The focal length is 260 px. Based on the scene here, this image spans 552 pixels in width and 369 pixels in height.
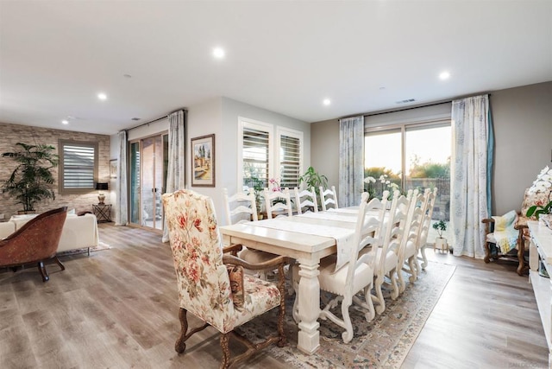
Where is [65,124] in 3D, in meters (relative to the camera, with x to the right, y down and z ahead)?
(-5.13, -1.47, 6.43)

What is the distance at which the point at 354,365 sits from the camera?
5.63ft

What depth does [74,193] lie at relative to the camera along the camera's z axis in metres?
7.43

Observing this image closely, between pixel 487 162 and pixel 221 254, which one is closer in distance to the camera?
pixel 221 254

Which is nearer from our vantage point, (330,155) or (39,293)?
(39,293)

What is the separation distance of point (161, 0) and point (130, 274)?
3.11m

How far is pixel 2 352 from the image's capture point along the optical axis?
186cm

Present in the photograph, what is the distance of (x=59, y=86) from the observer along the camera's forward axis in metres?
3.91

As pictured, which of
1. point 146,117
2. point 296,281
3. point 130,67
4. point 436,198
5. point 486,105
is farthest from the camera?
point 146,117

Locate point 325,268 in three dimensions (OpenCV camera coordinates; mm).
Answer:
(400, 675, 2123)

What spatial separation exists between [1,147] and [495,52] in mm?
9632

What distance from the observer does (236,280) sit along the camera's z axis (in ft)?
5.23

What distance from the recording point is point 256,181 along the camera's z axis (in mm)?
4969

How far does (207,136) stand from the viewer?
15.2 ft

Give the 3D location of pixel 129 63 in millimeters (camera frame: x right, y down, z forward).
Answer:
(-1758, -1452, 3166)

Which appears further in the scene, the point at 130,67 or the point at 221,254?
the point at 130,67

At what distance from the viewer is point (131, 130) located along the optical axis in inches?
274

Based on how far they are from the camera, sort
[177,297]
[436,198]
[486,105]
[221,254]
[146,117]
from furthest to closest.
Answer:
[146,117] → [436,198] → [486,105] → [177,297] → [221,254]

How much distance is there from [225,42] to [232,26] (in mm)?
305

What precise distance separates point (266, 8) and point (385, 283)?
306 cm

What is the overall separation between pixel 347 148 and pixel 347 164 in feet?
1.16

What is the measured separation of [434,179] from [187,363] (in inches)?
192

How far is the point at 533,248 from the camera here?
3.00 m
